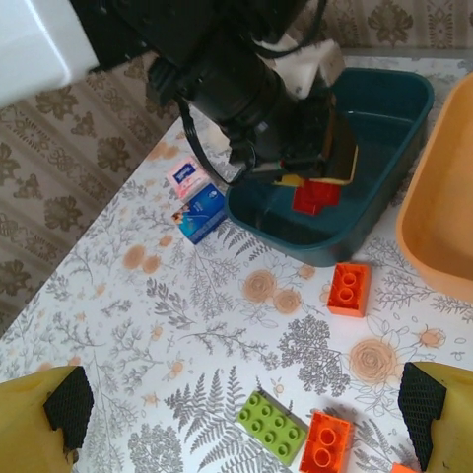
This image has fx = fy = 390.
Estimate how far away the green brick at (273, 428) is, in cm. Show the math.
True size ~ 6.3 cm
Opposite edges: (245, 404), (298, 450)
Size in the image = sqrt((298 - 245)**2 + (450 - 404)**2) = 70 px
Depth = focal length * true size / size in the image = 390 * 6.3 / 70 = 35.1 cm
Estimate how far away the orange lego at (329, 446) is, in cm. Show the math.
True size ~ 3.4 cm
Opposite edges: (306, 440), (348, 451)
Size in the image = sqrt((348 - 306)**2 + (451 - 440)**2) = 43 px
Depth = focal length * true size / size in the image = 390 * 3.4 / 43 = 30.8 cm
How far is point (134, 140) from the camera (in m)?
0.737
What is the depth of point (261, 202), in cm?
48.7
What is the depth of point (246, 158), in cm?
32.8
